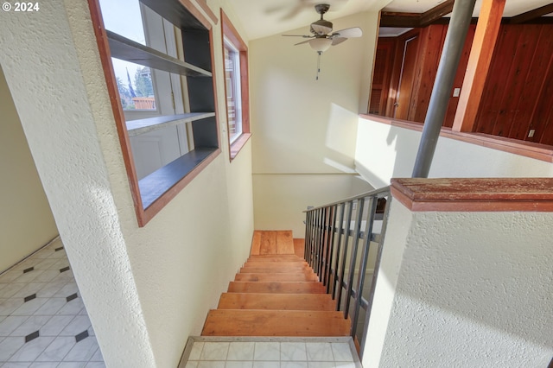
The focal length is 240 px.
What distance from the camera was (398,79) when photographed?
16.8 ft

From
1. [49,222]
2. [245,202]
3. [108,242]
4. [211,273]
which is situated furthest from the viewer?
[245,202]

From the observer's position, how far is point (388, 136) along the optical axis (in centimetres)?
290

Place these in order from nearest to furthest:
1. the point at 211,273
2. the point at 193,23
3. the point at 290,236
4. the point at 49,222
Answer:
the point at 193,23, the point at 211,273, the point at 49,222, the point at 290,236

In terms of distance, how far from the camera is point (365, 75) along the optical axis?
400 centimetres

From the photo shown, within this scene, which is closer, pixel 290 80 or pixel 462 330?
pixel 462 330

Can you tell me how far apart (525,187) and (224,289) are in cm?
217

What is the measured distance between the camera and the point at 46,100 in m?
0.62

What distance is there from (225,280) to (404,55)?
5409 mm

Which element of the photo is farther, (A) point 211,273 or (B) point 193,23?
(A) point 211,273

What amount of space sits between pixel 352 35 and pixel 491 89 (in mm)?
2912

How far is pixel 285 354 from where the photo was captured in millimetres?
1164

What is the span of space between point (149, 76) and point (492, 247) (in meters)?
2.46

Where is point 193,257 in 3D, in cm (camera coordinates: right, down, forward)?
(-49, 43, 140)

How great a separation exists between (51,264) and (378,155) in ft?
12.3

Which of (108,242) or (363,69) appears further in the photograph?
(363,69)

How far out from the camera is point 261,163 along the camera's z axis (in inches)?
179

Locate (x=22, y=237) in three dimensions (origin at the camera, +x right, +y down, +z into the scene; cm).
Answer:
(-228, 48, 213)

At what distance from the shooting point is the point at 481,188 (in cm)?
68

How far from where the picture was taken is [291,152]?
448cm

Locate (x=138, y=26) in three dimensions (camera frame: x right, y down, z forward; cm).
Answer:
(-110, -126, 191)

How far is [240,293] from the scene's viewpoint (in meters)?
2.11

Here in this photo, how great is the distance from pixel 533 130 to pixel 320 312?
4985 mm
